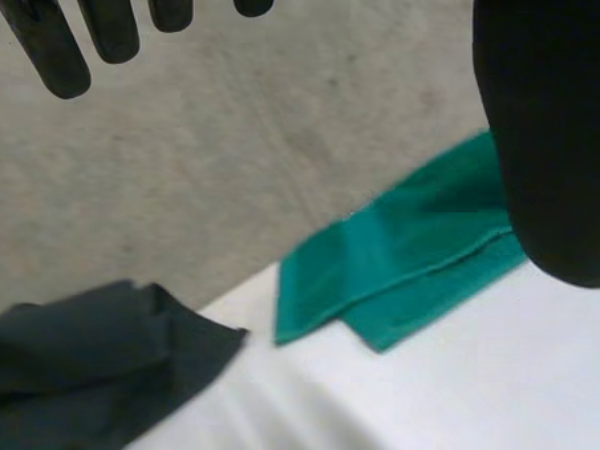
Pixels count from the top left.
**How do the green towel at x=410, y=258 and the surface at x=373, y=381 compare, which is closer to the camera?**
surface at x=373, y=381

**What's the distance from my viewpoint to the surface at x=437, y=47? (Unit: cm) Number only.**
68

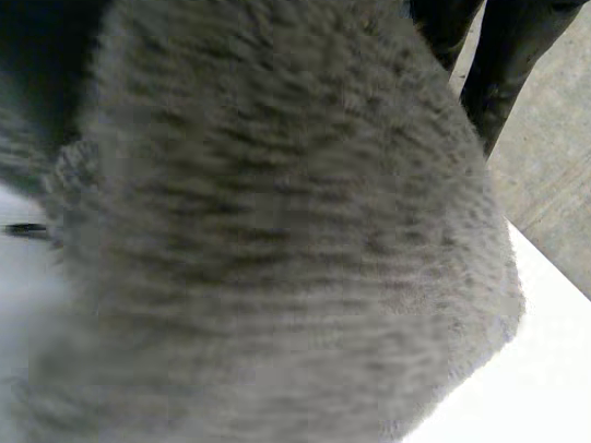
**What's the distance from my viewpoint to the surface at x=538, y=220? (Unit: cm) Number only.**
53

